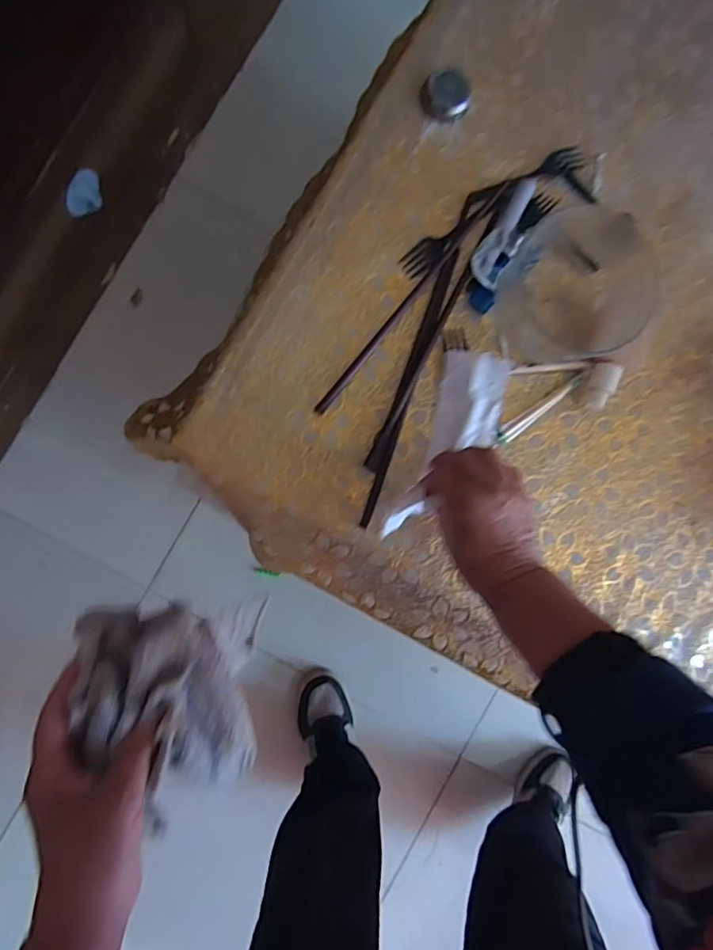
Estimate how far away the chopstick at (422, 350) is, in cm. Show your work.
Opposite edges: (509, 180), (360, 528)
True span ≈ 31.8 cm
Span in pixels = √((509 − 360)² + (528 − 180)²) = 379 px
Focal length ≈ 520 px
Distance = focal length × true span / span in pixels = 520 × 31.8 / 379 = 43.6 cm
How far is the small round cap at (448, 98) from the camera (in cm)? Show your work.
Opposite edges: (445, 68), (444, 123)
True span ≈ 4.6 cm
Span in pixels = √((445 − 444)² + (123 − 68)²) = 55 px
Distance = focal length × true span / span in pixels = 520 × 4.6 / 55 = 43.5 cm
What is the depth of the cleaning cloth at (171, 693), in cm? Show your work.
Opposite edges: (162, 608), (162, 833)
True span ≈ 13.8 cm
Span in pixels = 833 − 608 = 225 px
Distance = focal length × true span / span in pixels = 520 × 13.8 / 225 = 31.9 cm
